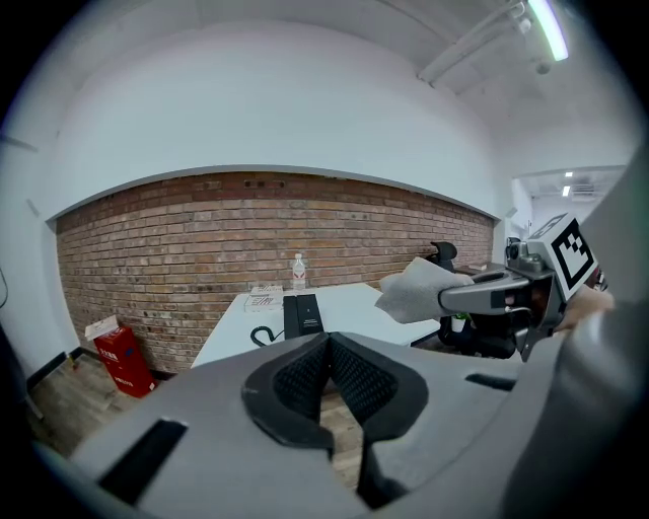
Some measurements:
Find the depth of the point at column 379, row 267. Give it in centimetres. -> 105.7 centimetres
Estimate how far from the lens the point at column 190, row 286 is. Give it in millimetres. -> 725 millimetres
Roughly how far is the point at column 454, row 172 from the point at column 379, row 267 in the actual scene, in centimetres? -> 116.0 centimetres
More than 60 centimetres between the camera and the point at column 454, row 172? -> Yes
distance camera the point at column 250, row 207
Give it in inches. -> 30.9 inches
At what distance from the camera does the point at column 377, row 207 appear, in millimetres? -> 1000 millimetres
